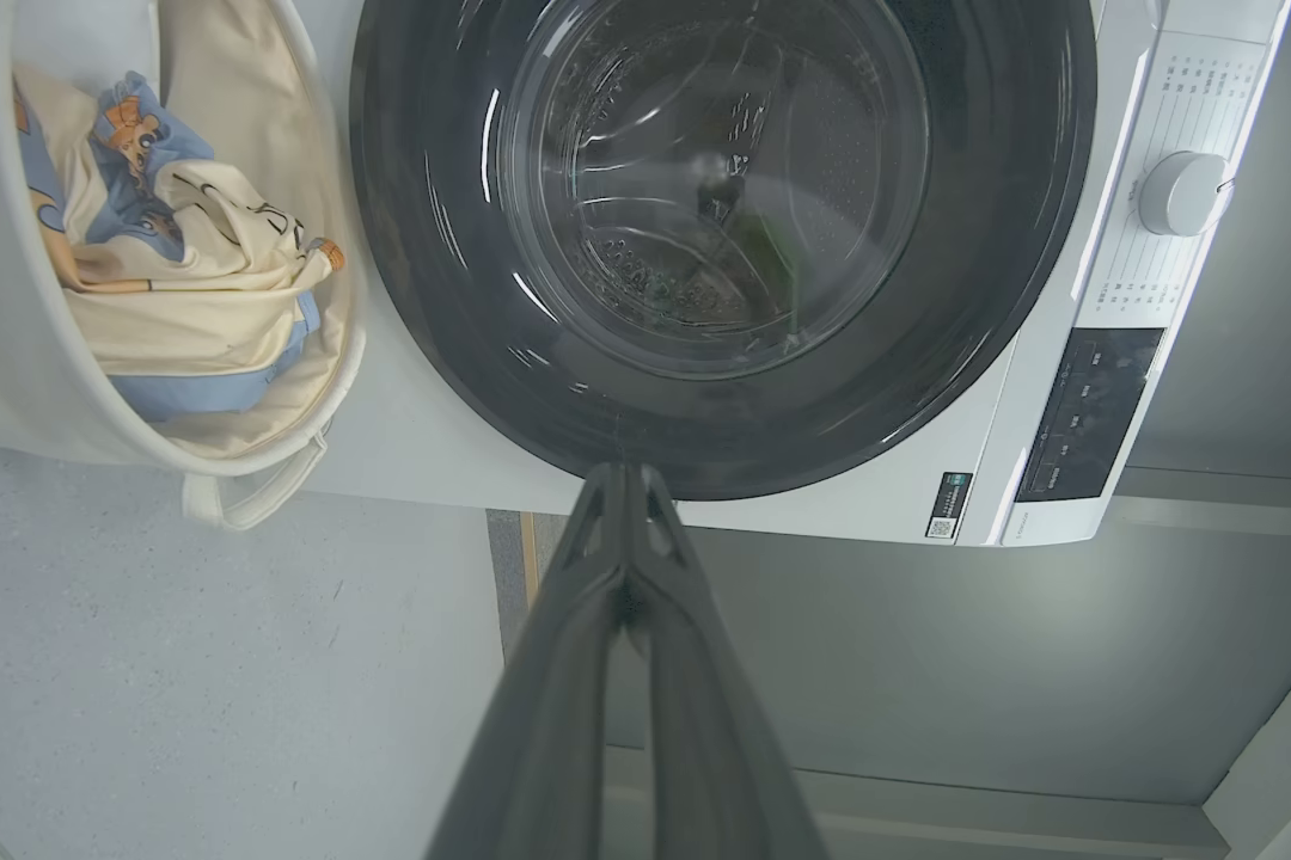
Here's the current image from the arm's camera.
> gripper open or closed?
closed, tips together
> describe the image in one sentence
A gripper is in front of a white front-loading washing machine with a dark round door, next to a fabric basket holding cream and blue laundry, and the view is turned sideways.
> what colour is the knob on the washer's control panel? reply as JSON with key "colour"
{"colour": "white"}
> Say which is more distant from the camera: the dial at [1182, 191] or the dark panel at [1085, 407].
The dark panel, I'd say.
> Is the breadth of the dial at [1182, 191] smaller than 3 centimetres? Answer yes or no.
No.
